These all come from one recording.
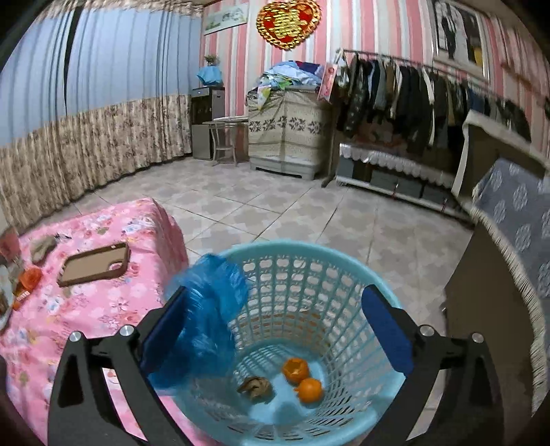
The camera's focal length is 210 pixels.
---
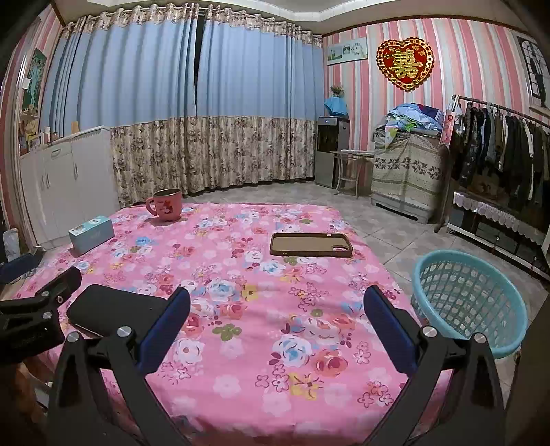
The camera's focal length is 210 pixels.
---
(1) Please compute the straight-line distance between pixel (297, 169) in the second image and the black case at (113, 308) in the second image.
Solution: 3.07 metres
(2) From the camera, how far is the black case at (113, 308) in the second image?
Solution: 0.18 metres
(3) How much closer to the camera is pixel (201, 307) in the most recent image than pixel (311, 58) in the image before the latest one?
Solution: 1.53 metres
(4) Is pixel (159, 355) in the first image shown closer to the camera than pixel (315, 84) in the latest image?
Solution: yes
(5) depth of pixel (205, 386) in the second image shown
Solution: 0.14 metres
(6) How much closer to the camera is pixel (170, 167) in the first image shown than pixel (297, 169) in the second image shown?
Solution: 0.68 metres
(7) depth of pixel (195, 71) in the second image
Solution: 1.87 metres
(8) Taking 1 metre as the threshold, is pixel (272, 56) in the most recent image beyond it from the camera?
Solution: yes
